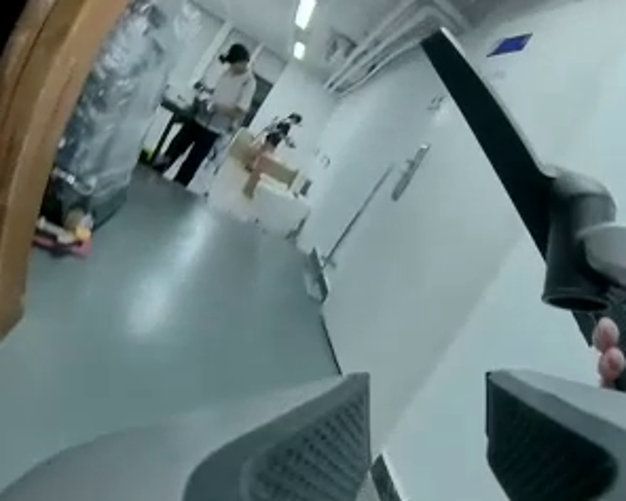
**Question:** I want to know how far the spot at pixel x=314, y=280 is from the camera. Give it in feet. Digits only.
**Answer:** 8

**Question:** Farther one, the spot at pixel x=451, y=184 or the spot at pixel x=409, y=132?
**Answer:** spot at pixel x=409, y=132

**Question:** Say whether the spot at pixel x=212, y=237 is located less than 3.6 ft from the camera that shot this. Answer yes or no.
**Answer:** no

**Question:** The spot at pixel x=320, y=223 — depth? Give it in feet. Digits only.
**Answer:** 10

**Question:** distance the spot at pixel x=212, y=237 and the spot at pixel x=320, y=223
Give it in feet. Digits only.
**Answer:** 3

**Question:** How far is the spot at pixel x=413, y=265 to the spot at pixel x=572, y=43? Give it in feet. Digits only.
**Answer:** 4

